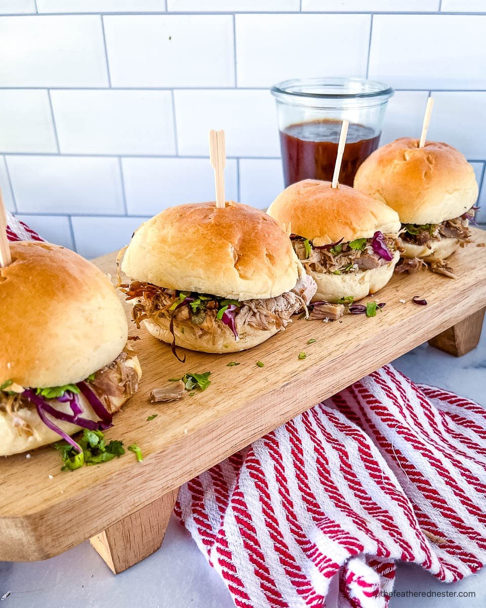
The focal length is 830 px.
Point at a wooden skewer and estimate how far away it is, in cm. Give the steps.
Pixel: (218, 164)
Opposite edges: (215, 130), (221, 209)
Apparent span = sqrt((221 - 215)^2 + (209 - 130)^2) = 79 px
Actual span ≈ 3.4 cm
Depth = focal length * actual span / apparent span = 830 * 3.4 / 79 = 35.7 cm
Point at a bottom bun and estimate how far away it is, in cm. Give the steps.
Pixel: (207, 337)
Opposite edges: (148, 330), (279, 330)
Apparent span = 279 - 148 = 131 px
Actual span ≈ 5.7 cm
Depth = focal length * actual span / apparent span = 830 * 5.7 / 131 = 36.1 cm
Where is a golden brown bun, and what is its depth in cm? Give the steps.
Pixel: (213, 252)
Opposite edges: (128, 245), (296, 258)
Apparent span = sqrt((296 - 128)^2 + (258 - 245)^2) = 169 px
Actual span ≈ 7.2 cm
Depth = focal length * actual span / apparent span = 830 * 7.2 / 169 = 35.4 cm
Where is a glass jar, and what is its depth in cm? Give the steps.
Pixel: (324, 122)
Opposite edges: (282, 158), (386, 85)
Apparent span = sqrt((386 - 282)^2 + (158 - 85)^2) = 127 px
Actual span ≈ 7.2 cm
Depth = focal length * actual span / apparent span = 830 * 7.2 / 127 = 47.1 cm
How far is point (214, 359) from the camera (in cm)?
36.6
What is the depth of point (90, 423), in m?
0.314
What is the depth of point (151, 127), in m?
0.523
